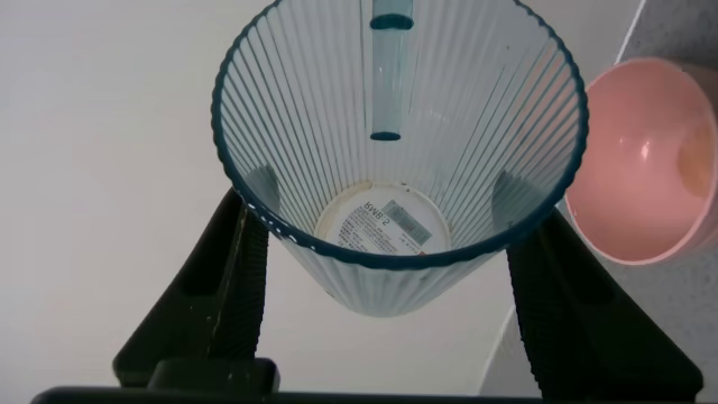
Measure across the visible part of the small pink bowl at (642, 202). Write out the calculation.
True size ≈ 14.7 cm
Edges: (642, 58), (642, 264)
Size in pixels = 264 − 58 = 206 px
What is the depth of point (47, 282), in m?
0.50
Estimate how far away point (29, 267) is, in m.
0.49
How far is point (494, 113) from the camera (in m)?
0.12
